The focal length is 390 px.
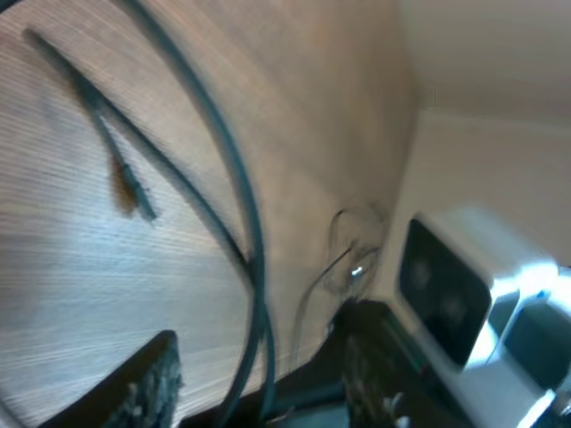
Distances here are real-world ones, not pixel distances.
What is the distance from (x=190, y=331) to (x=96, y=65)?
8.04 inches

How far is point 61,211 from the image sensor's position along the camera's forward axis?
18.4cm

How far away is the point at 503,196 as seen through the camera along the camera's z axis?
2.721 ft

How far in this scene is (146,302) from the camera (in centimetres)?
25.1

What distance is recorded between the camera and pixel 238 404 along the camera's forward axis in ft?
0.421

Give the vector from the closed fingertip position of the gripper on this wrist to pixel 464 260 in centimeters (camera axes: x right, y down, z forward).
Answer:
(5.9, -2.0, 2.4)

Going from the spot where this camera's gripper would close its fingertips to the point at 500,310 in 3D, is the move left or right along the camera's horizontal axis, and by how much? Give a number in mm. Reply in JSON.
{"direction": "right", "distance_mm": 67}

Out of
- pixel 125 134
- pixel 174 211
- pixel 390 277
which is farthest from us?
pixel 390 277

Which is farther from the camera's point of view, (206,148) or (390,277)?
(390,277)

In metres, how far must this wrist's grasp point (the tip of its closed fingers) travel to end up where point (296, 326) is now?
0.431

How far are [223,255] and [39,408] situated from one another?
161mm

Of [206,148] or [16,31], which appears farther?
[206,148]

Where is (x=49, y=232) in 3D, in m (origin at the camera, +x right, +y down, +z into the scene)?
(-0.115, 0.009, 0.181)

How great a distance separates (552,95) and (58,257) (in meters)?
0.838

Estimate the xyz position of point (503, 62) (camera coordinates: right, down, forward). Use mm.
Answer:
(366, -255, 661)

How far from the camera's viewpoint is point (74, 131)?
182 mm

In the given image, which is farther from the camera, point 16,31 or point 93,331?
point 93,331

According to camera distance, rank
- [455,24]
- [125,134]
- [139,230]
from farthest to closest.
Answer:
[455,24], [139,230], [125,134]

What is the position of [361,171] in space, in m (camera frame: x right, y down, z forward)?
(0.116, -0.065, 0.605)

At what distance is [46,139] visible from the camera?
0.171 m

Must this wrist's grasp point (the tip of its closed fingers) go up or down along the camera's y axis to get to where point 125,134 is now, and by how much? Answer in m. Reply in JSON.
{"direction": "up", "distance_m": 0.078}

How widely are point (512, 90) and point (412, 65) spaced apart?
0.628ft

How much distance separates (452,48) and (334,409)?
2.238ft

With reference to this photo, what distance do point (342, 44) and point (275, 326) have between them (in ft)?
1.086

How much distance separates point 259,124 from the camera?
1.067ft

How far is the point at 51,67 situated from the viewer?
0.543 ft

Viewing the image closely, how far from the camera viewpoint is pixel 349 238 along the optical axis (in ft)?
2.071
